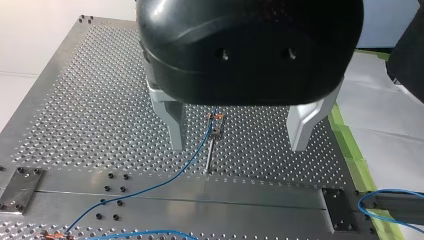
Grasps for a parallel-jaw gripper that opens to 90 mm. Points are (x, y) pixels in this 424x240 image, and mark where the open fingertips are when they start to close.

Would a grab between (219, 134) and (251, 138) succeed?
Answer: No

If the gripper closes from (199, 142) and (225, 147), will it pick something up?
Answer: No

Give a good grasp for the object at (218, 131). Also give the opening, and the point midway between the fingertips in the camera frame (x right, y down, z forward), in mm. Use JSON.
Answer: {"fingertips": [[202, 128], [227, 132]], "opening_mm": 48, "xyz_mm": [-1, 2, 571]}

